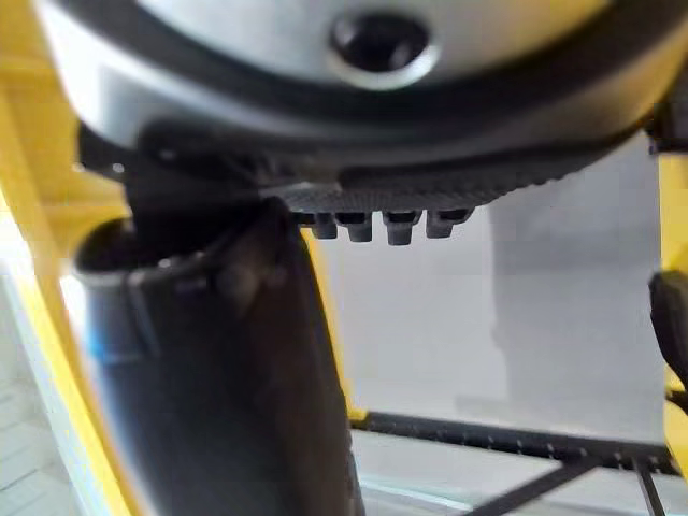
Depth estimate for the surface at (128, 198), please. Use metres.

Its depth is about 0.054 m.

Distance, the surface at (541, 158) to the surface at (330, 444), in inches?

Close to 2.9 in.

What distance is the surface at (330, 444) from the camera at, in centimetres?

I'd estimate 7.2 cm.

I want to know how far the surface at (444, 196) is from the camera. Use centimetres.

Around 7.2 cm.

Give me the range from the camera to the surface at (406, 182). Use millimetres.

Looks like 62 mm.

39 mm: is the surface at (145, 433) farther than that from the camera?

Yes.

